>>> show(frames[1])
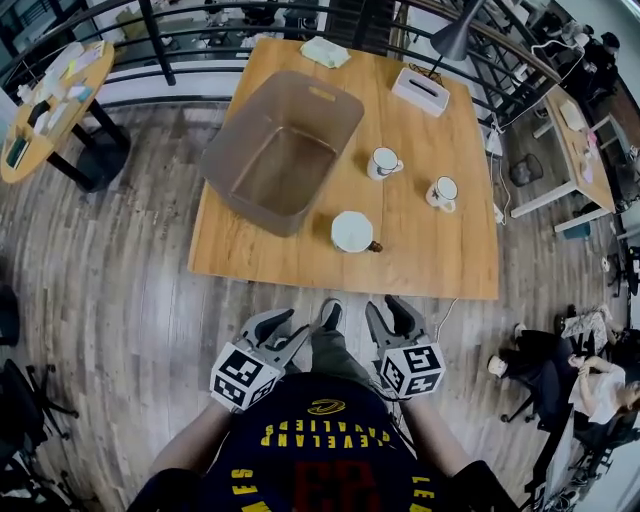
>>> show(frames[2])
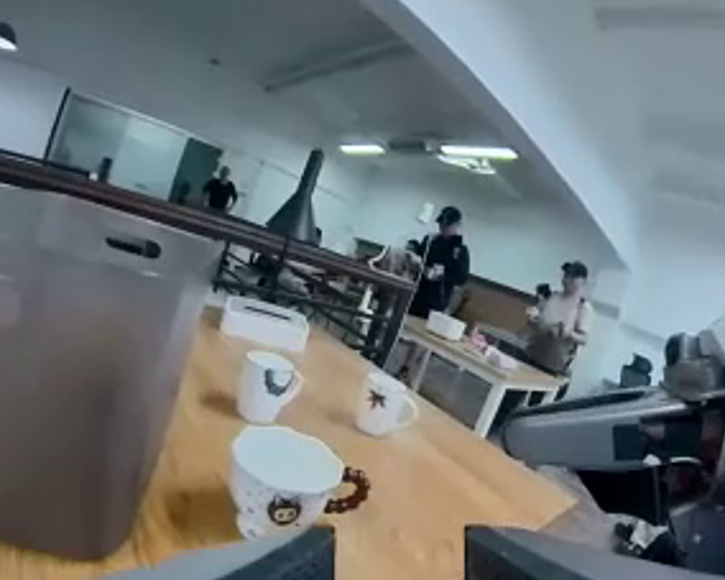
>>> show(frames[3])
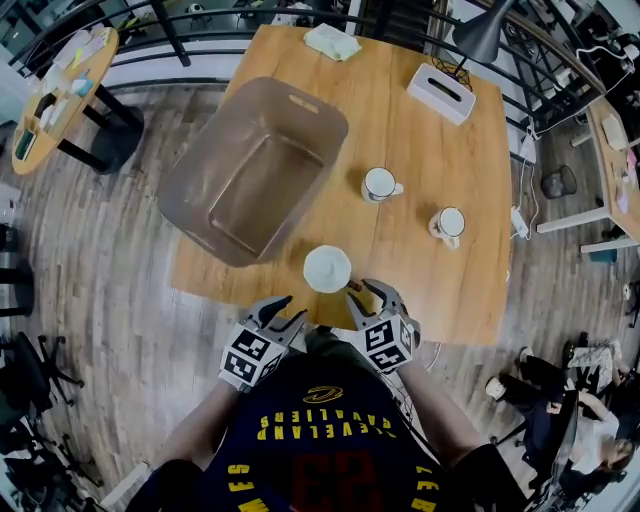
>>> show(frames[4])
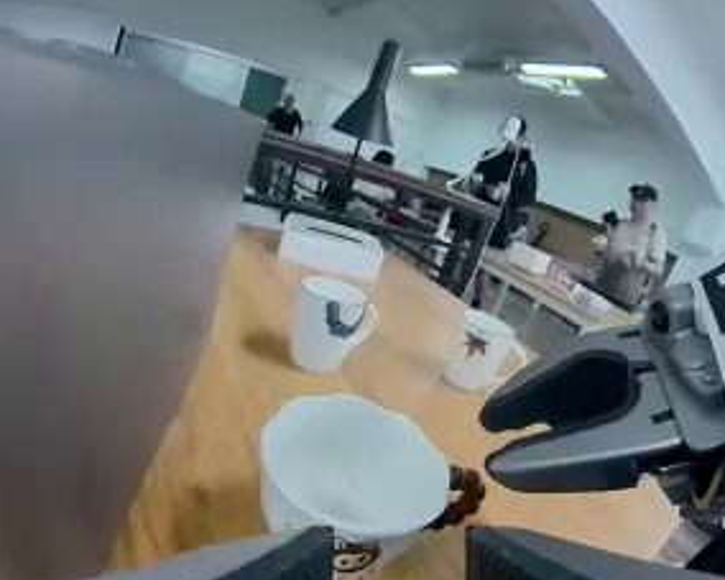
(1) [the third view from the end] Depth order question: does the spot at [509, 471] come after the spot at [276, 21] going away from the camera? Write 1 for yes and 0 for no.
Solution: 0
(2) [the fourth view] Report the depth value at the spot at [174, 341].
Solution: The scene depth at the spot at [174, 341] is 0.8ft.
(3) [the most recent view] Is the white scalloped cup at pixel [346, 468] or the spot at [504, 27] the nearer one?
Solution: Of the white scalloped cup at pixel [346, 468] and the spot at [504, 27], the shallower in depth is the white scalloped cup at pixel [346, 468].
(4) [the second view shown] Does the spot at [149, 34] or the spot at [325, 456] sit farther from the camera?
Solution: Comparing how far the spot at [149, 34] and the spot at [325, 456] are from the camera, the farther is the spot at [149, 34].
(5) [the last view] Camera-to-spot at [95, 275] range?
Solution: The distance between the lens and the spot at [95, 275] is 0.4ft.
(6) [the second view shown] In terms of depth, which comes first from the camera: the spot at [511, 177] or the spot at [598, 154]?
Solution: In the depth comparison of the spot at [511, 177] and the spot at [598, 154], the closer one is the spot at [598, 154].
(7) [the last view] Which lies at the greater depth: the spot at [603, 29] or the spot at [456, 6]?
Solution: Between the spot at [603, 29] and the spot at [456, 6], the greater distance from the camera belongs to the spot at [456, 6].
